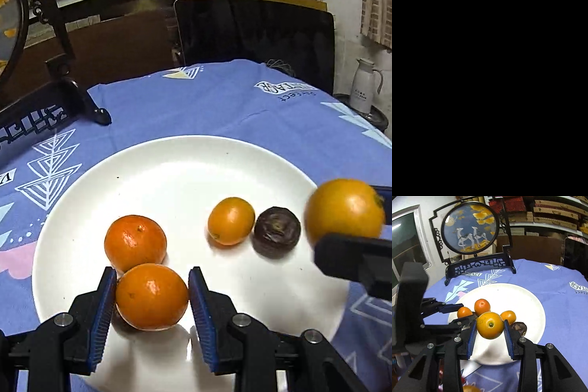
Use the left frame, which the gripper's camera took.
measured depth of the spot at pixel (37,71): 31.8 inches
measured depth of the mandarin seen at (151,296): 4.0 inches
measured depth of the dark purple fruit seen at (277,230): 7.3 inches
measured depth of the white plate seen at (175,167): 10.4 inches
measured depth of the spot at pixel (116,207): 9.1 inches
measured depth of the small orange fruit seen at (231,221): 7.2 inches
